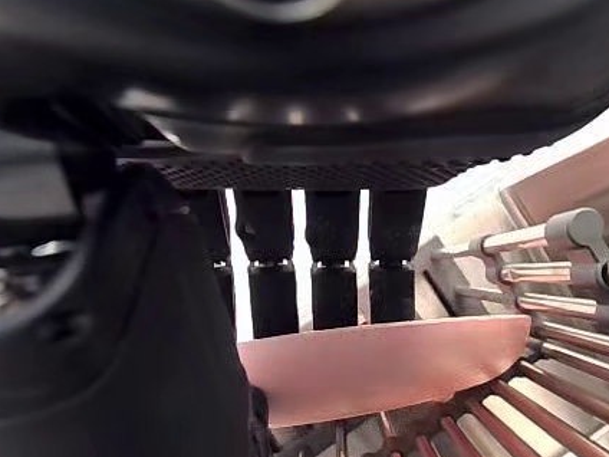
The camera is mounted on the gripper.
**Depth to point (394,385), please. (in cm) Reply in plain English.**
Looking through the camera, point (394,385) is about 11.3 cm away.

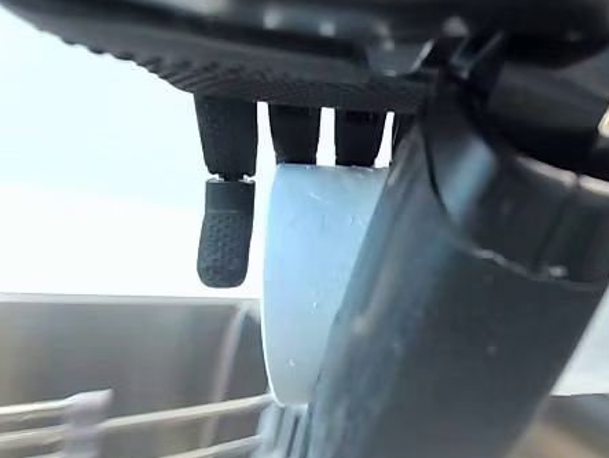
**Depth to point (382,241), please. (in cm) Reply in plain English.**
Looking through the camera, point (382,241) is about 5.9 cm away.

